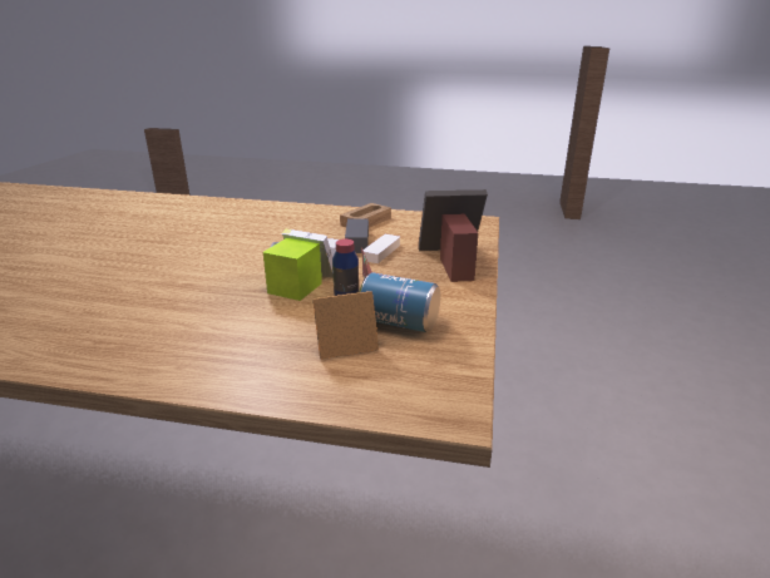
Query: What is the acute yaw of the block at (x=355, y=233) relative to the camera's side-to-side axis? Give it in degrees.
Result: 89 degrees
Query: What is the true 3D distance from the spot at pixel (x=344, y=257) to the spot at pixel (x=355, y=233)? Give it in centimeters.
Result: 21.8 cm
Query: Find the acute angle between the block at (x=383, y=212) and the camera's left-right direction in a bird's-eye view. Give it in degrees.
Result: 52 degrees
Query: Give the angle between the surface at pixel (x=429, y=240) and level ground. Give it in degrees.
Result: 65 degrees
